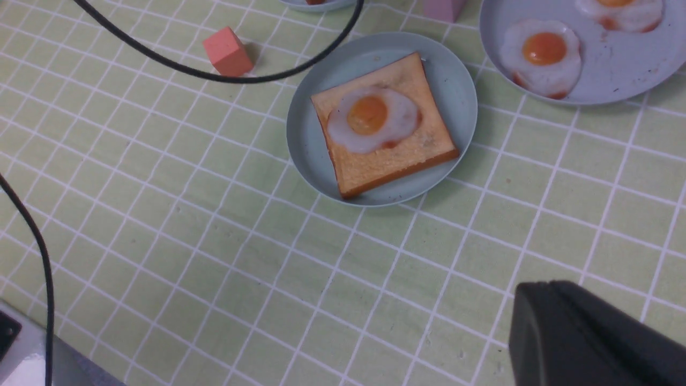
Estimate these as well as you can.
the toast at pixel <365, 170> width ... 109 mm
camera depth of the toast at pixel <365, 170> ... 448 mm
